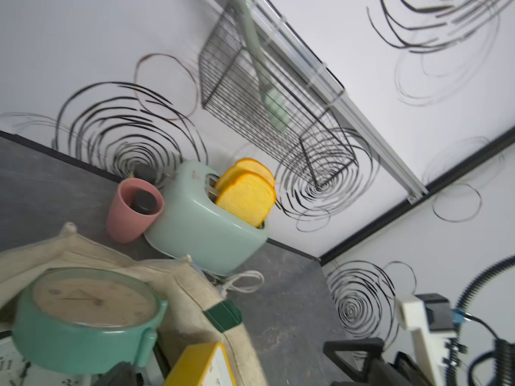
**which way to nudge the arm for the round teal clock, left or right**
Left, that's it.

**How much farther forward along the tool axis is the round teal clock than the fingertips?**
It's 10.1 centimeters.

